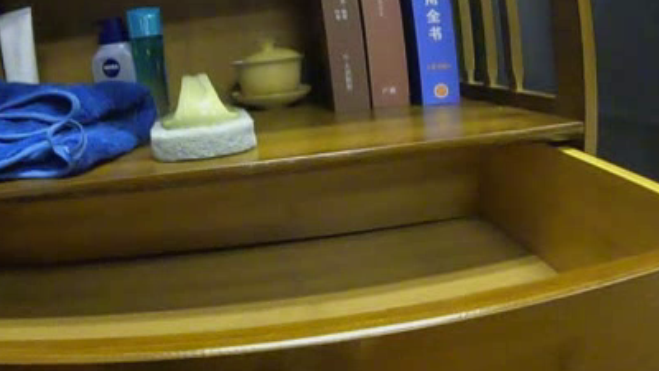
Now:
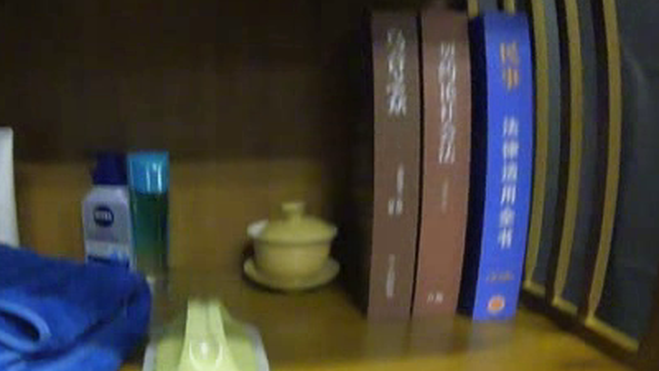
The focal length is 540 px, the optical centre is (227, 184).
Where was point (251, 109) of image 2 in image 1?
out of view
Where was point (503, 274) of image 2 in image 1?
[441, 64]
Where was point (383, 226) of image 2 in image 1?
[334, 31]
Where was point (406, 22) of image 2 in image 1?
out of view
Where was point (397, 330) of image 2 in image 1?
[359, 115]
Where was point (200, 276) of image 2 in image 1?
hidden
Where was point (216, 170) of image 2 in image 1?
[200, 26]
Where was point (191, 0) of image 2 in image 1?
out of view
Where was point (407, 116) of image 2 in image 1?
out of view
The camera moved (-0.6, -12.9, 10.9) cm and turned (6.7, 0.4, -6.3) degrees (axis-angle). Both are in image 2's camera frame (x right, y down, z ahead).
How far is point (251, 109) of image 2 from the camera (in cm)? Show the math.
Match in image 1: out of view, so can't triangulate
Depth: about 55.2 cm
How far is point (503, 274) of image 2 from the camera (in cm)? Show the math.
Match in image 1: (441, 64)
Lens distortion: too large to triangulate
Depth: about 38.1 cm
